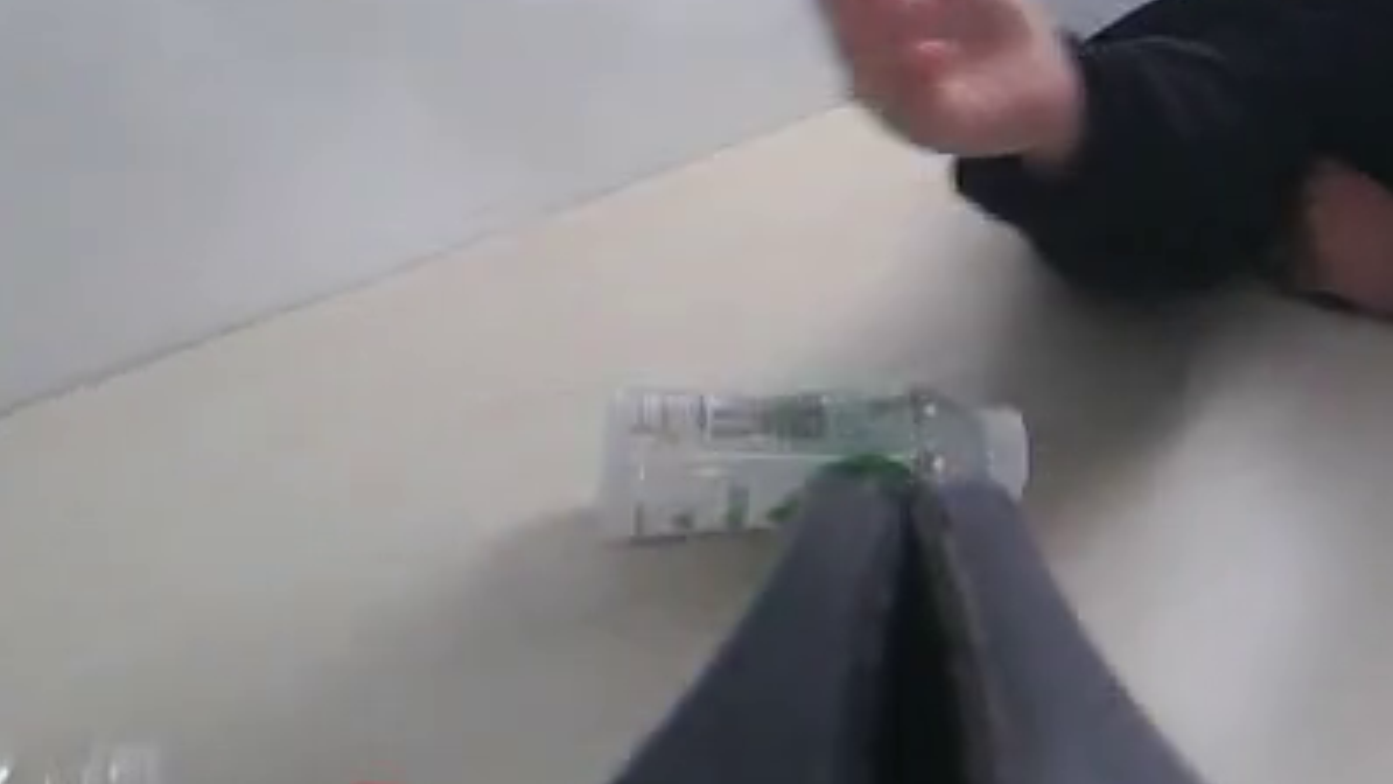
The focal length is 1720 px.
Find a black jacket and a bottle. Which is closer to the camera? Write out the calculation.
Black jacket: at (1342, 26), depth ≈ 97.3 cm
Bottle: at (694, 463), depth ≈ 68.9 cm
Depths: 68.9 < 97.3
Answer: bottle
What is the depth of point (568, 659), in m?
0.64
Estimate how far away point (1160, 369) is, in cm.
88.3
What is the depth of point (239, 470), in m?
0.72
